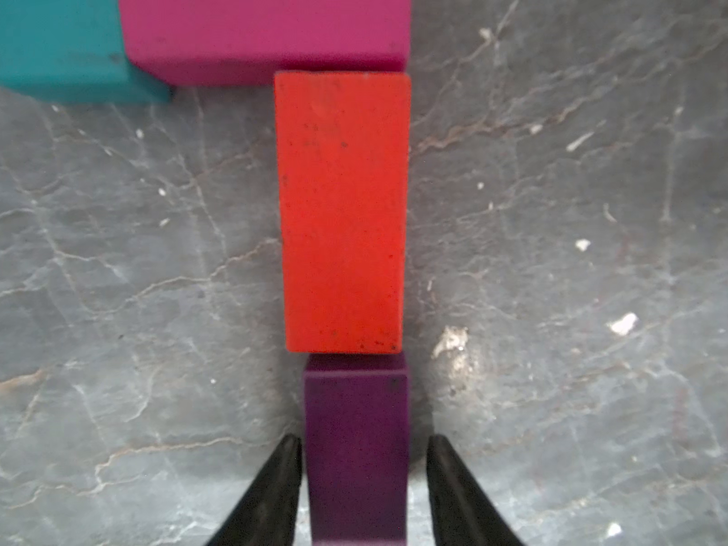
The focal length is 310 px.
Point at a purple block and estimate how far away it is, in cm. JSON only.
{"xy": [357, 406], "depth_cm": 7.7}
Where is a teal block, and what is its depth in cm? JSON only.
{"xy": [56, 46], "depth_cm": 6.4}
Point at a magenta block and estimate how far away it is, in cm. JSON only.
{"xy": [264, 34], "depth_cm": 6.3}
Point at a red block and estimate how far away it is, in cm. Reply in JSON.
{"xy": [342, 212], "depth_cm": 7.0}
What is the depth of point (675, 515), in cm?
10.6
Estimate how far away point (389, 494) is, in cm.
8.2
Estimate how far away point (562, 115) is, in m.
0.080
